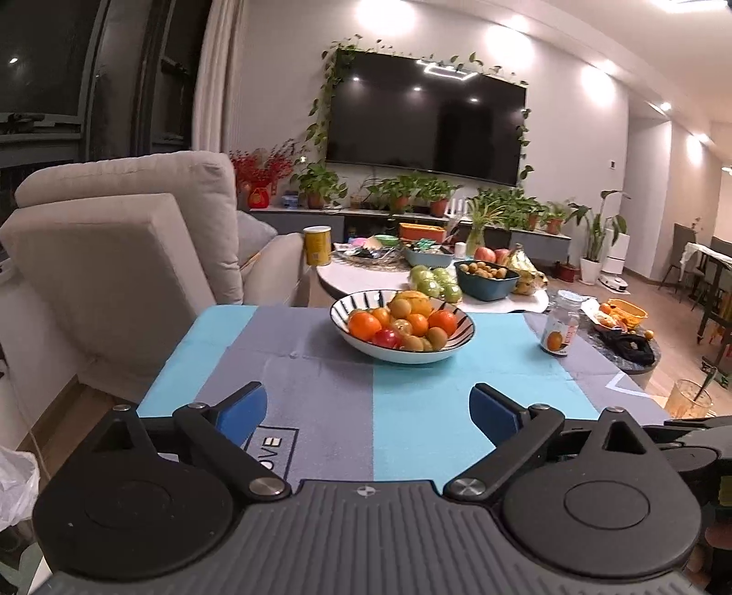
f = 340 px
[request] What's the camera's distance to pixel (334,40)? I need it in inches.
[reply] 80.9
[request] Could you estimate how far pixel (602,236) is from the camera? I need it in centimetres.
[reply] 275.3
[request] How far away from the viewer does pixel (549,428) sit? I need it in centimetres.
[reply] 7.9
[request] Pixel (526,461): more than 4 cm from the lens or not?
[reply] Yes
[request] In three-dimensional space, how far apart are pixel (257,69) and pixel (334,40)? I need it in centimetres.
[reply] 63.4
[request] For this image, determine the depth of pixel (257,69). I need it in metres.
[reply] 2.064
